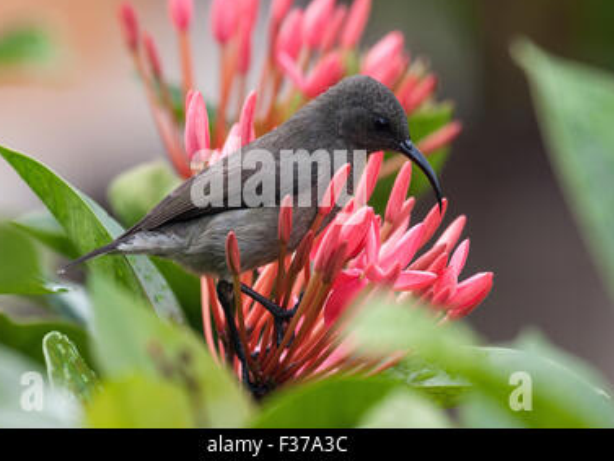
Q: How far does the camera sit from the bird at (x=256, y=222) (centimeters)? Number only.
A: 43.3
